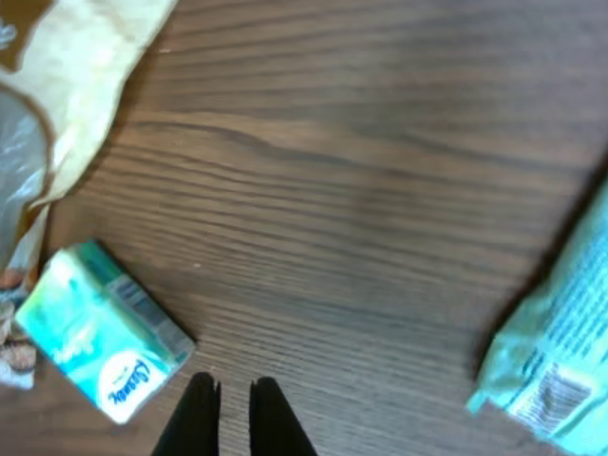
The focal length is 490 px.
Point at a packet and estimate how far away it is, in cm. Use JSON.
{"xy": [6, 36], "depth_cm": 20.1}
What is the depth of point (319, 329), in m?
0.21
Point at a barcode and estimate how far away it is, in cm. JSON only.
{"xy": [550, 402], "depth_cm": 15.8}
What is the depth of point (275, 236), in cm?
20.7
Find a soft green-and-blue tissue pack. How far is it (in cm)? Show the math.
Pixel: (96, 323)
Edge pixels: (44, 272), (160, 388)
Size in pixels = √((160 - 44)² + (388 - 272)²) = 164 px
True size ≈ 7.5 cm
Distance = focal length × true size / size in pixels = 490 × 7.5 / 164 = 22.4 cm
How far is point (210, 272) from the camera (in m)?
0.22
